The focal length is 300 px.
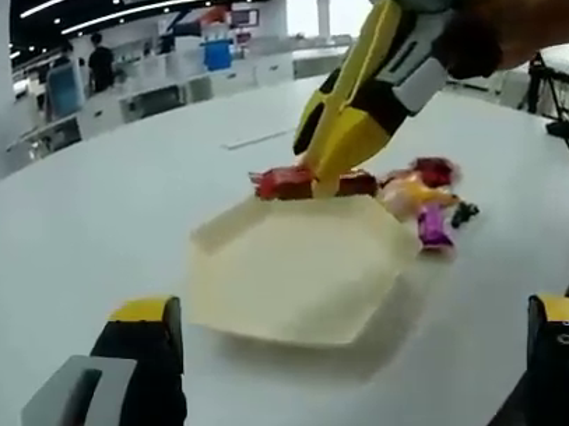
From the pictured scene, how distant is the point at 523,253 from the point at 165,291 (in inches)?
14.48

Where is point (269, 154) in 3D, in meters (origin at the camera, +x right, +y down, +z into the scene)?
(-0.030, -0.106, 0.539)

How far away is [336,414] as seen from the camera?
0.527 feet

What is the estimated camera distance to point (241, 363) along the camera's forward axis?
0.674 feet

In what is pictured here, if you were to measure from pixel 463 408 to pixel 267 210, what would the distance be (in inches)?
11.21

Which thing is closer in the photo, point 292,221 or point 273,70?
point 292,221

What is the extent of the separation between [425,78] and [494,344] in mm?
199

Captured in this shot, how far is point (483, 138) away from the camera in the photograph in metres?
0.48

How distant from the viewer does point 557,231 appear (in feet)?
0.78

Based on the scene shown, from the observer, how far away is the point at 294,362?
0.20 m

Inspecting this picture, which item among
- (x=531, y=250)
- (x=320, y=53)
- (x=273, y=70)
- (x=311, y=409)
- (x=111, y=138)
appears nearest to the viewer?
(x=311, y=409)

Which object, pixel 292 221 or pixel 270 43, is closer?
pixel 292 221

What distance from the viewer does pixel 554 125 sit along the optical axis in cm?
45.9

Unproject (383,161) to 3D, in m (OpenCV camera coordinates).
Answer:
(0.159, -0.083, 0.454)

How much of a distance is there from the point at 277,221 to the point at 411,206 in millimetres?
155

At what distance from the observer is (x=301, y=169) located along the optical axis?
0.20m

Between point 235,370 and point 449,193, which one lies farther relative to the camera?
point 449,193

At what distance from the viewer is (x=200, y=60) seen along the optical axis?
2308mm

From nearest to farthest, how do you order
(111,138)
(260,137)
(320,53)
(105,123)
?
(260,137), (111,138), (105,123), (320,53)

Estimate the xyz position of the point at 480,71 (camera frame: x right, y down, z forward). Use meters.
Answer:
(0.130, -0.095, 0.152)

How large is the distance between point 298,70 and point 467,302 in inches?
121.52

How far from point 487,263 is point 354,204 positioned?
0.516 feet

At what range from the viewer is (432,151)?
1.511ft
